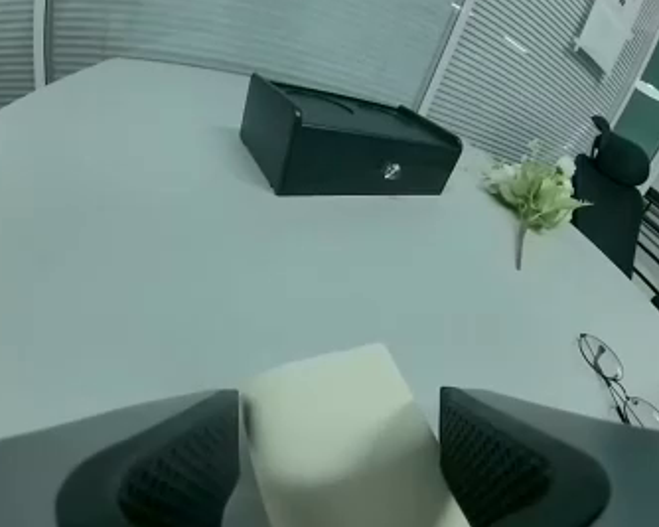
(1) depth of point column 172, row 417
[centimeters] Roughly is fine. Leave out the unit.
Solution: 7
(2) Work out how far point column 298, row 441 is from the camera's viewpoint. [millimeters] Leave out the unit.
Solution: 83
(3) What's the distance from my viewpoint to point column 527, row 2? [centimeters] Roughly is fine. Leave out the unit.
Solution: 67
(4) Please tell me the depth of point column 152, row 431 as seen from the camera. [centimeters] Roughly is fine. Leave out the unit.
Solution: 6
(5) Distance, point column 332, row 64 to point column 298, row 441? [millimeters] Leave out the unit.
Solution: 892
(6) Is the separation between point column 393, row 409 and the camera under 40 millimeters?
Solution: No
